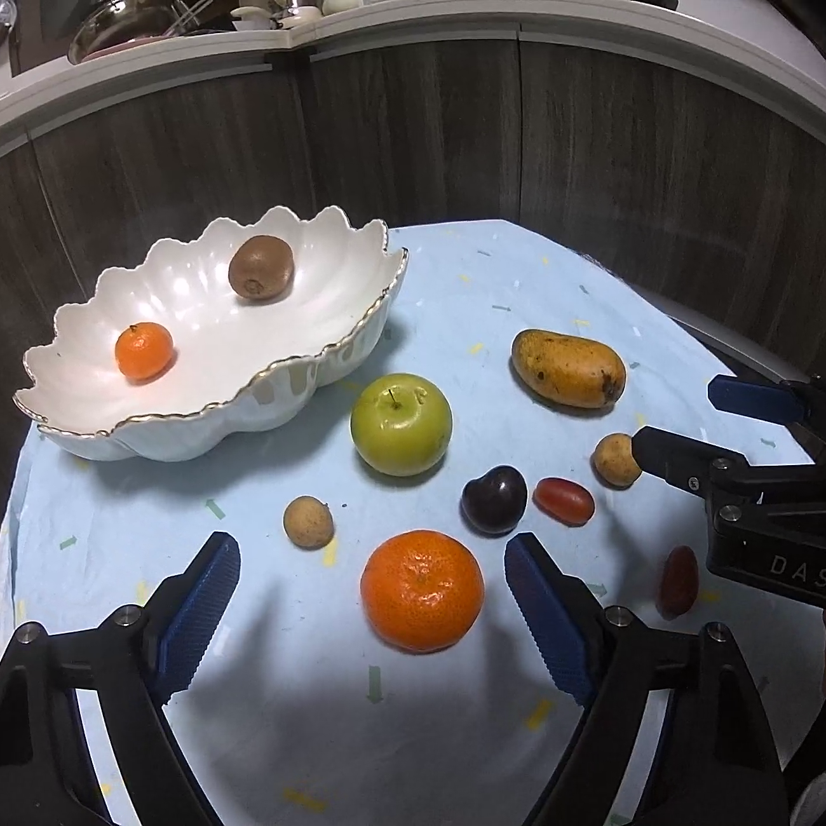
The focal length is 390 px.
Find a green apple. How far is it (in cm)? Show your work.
Pixel: (401, 420)
Opposite edges: (401, 373), (401, 476)
Size in the image = 476 - 373 = 103 px
Actual size ~ 4.7 cm
Depth = focal length * actual size / size in the image = 390 * 4.7 / 103 = 17.8 cm
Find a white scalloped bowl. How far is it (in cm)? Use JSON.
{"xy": [335, 311], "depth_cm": 28.6}
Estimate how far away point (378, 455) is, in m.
0.171
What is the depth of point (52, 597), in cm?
14.9
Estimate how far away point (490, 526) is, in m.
0.157
